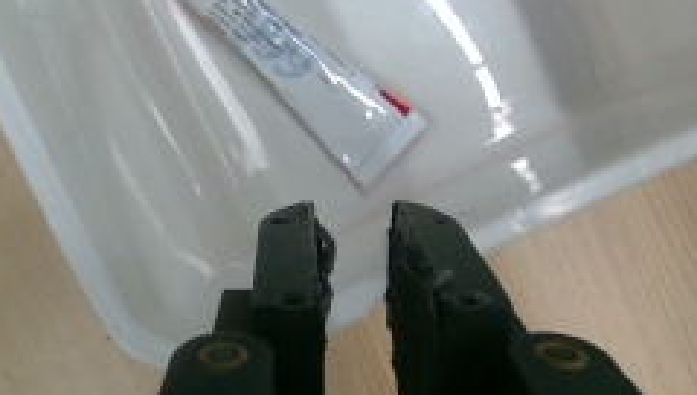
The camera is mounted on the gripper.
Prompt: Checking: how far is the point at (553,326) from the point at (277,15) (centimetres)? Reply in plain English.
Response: As the crow flies, the point at (553,326) to the point at (277,15) is 16.6 cm.

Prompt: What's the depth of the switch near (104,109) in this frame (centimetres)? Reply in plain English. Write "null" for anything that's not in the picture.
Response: null

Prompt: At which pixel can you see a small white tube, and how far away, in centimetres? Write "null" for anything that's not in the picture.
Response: (280,42), 25.1 cm

